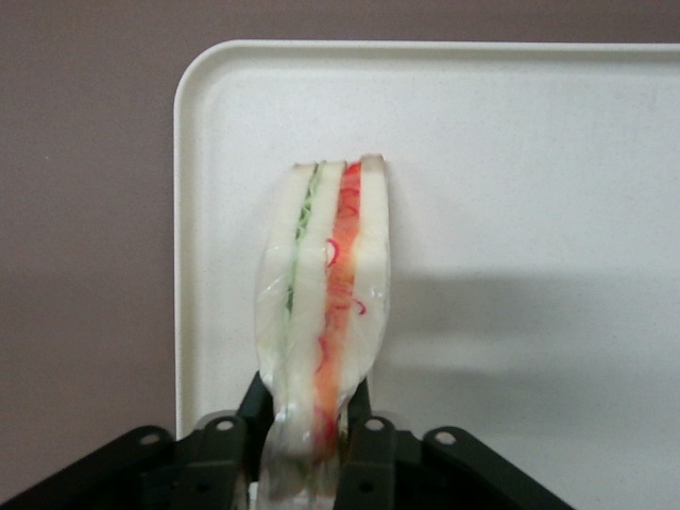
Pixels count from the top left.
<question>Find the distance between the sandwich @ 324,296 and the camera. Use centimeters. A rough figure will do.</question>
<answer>about 15cm</answer>
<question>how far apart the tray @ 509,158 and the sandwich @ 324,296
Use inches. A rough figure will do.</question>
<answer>about 5in</answer>
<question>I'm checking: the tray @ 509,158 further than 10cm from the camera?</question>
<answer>yes</answer>
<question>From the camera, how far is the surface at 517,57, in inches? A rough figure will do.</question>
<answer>about 8in</answer>
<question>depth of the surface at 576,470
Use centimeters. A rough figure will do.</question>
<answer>about 22cm</answer>
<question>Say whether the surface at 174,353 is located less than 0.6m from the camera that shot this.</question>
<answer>yes</answer>
